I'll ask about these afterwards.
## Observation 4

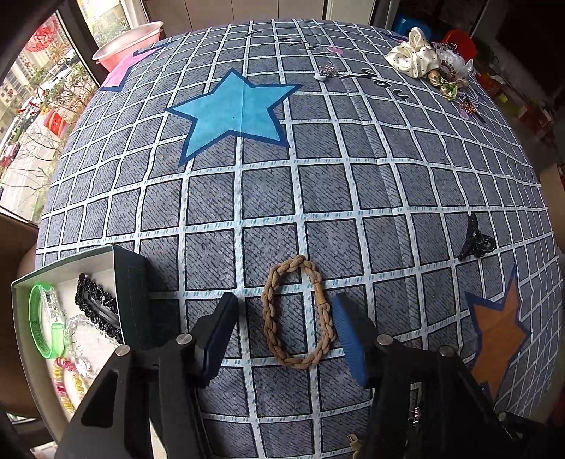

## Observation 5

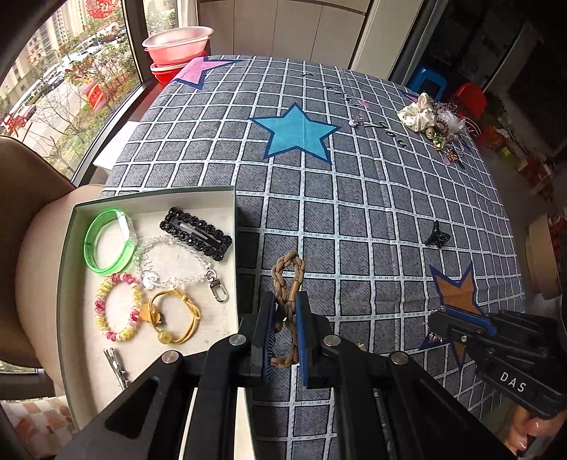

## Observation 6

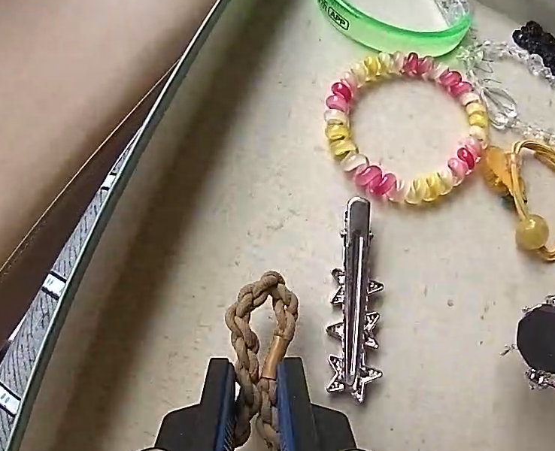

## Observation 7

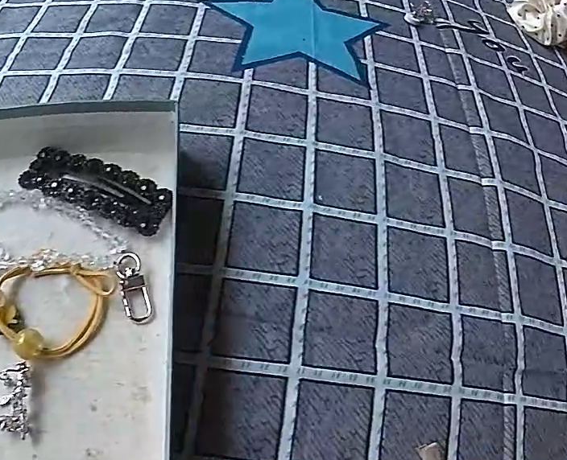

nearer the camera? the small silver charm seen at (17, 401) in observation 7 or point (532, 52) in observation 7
the small silver charm seen at (17, 401) in observation 7
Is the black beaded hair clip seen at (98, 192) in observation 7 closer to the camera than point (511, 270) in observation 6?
no
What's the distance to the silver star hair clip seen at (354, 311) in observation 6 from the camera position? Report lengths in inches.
5.7 in
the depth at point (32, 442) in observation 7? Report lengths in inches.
6.7 in
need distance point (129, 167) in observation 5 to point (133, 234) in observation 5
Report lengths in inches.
4.5 in
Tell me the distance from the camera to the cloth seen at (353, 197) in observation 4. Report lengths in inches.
5.6 in
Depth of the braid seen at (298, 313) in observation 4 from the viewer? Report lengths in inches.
4.9 in
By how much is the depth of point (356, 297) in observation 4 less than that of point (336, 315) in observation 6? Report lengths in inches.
0.9 in
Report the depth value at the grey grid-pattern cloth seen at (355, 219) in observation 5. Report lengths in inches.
9.5 in
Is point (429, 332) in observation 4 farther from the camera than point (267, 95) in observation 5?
no
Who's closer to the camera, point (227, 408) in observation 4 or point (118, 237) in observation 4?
point (227, 408) in observation 4
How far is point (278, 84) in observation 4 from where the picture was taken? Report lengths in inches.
6.9 in
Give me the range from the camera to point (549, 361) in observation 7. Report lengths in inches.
9.2 in
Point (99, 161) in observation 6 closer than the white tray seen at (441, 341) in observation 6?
no
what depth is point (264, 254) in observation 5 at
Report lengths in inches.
8.4 in
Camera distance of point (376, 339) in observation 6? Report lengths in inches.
5.8 in
